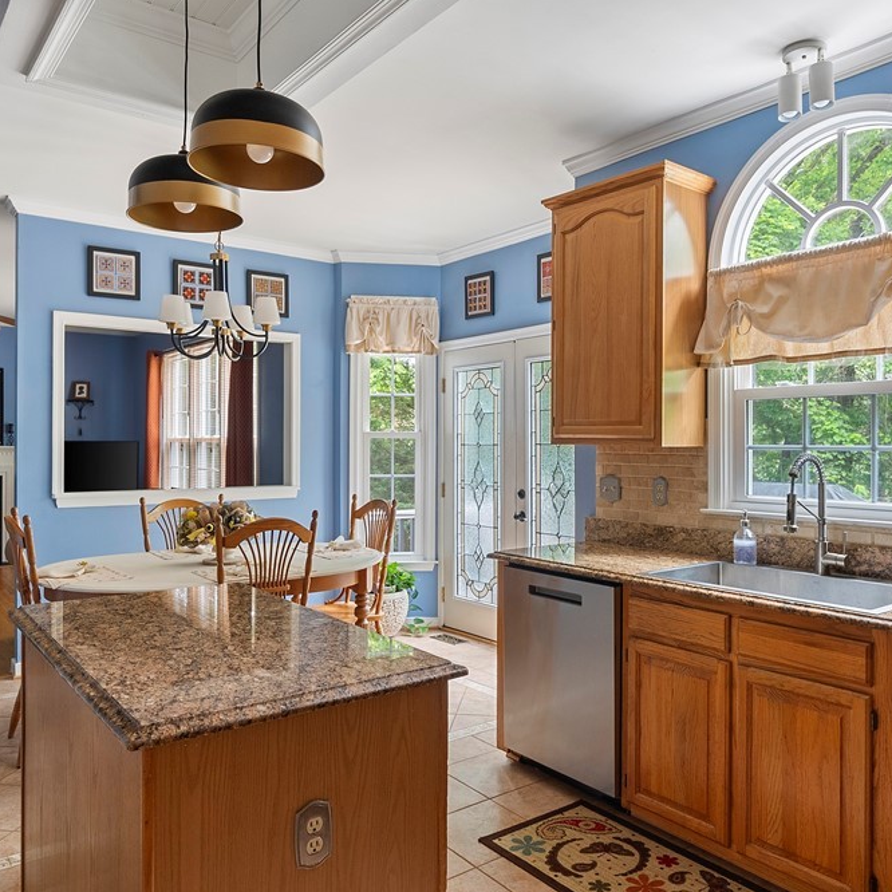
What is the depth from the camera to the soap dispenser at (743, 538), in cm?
279.0
